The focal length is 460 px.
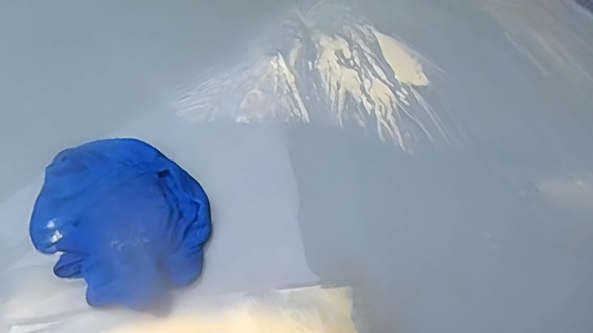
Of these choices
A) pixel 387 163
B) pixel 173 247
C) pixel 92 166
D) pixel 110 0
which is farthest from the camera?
pixel 110 0

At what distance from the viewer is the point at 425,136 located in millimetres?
526

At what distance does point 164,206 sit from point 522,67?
1.606 ft

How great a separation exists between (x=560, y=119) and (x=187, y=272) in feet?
1.555

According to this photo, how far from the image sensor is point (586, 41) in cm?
65.3

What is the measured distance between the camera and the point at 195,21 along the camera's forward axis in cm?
62.3

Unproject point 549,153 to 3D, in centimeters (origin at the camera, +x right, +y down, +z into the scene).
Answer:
(29.3, -1.5, 52.8)

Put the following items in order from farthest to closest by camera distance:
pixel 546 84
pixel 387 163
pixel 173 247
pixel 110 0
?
pixel 110 0
pixel 546 84
pixel 387 163
pixel 173 247

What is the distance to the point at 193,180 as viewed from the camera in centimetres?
46.5

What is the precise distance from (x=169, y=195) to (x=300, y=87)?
21.3cm

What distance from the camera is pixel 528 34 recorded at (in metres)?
0.651

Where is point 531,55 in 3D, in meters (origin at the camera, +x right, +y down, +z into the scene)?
(0.320, -0.151, 0.620)

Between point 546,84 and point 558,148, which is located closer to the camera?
point 558,148

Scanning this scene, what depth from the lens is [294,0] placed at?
64.5cm

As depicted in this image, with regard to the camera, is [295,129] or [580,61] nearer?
[295,129]

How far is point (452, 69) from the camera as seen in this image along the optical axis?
590 millimetres

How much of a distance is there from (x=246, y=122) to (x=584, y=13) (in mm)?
566

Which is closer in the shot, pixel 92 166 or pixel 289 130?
pixel 92 166

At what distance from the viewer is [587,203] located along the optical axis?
0.511 metres

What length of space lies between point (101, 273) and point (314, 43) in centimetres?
37.7

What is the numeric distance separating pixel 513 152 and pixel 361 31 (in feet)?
0.826

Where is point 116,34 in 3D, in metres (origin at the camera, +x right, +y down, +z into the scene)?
(-0.246, -0.181, 0.622)

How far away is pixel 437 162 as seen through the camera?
1.662 ft
